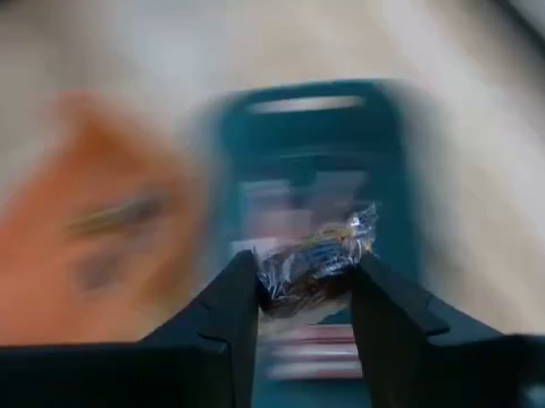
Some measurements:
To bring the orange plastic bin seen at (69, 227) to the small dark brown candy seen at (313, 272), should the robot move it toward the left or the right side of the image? right
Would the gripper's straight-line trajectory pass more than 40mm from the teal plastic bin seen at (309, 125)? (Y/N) N
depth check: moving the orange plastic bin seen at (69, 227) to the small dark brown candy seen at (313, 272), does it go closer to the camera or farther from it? closer
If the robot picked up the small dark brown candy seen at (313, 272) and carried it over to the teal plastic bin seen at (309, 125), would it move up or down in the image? up
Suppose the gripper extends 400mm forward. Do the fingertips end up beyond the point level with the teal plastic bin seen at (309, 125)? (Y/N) Y
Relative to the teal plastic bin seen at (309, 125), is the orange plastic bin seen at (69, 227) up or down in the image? down
